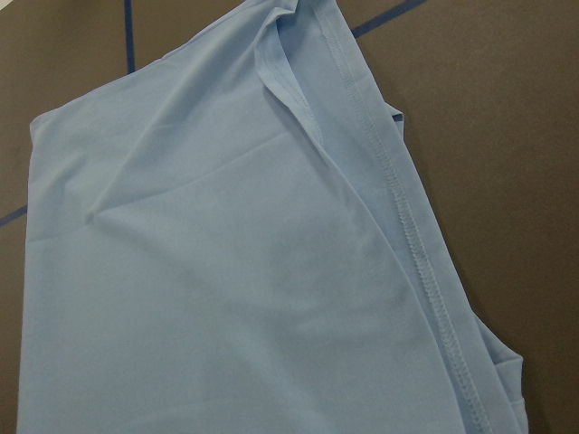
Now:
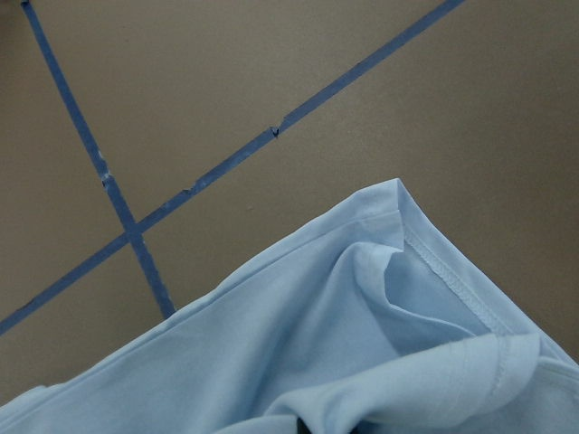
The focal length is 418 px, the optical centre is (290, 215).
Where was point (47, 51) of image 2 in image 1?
out of view
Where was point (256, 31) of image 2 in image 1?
out of view
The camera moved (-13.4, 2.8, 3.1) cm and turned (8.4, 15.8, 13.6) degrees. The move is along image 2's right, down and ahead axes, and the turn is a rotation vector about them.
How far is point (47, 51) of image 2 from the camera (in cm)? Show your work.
In image 1: out of view, so can't triangulate
Depth ~ 42.1 cm
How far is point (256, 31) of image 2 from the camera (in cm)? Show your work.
In image 1: out of view, so can't triangulate
Depth ~ 35.0 cm
